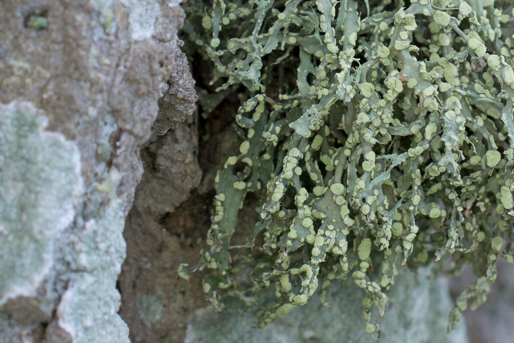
What's the camera's distance to the shrubby lichen clump seen at 380,99?
1: 15.8 centimetres
2: 5.5 centimetres
3: 9.3 centimetres
4: 3.3 centimetres
1
Camera distance of the lichen lobe seen at 14,194?
1: 15.0 centimetres
2: 51.0 centimetres
3: 27.7 centimetres
4: 94.2 centimetres
1
